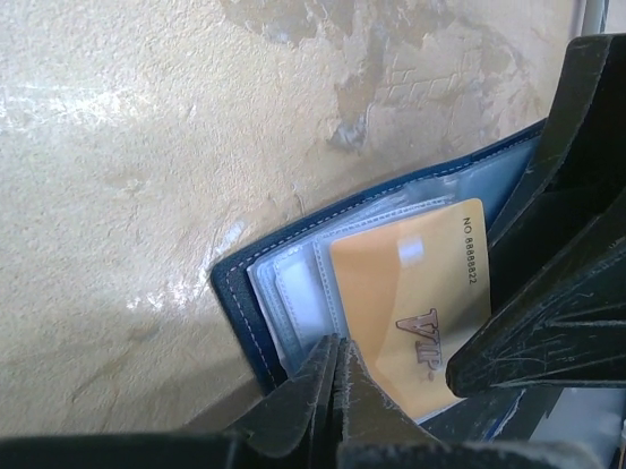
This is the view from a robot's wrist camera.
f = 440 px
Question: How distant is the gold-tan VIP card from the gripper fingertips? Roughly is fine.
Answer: 35 millimetres.

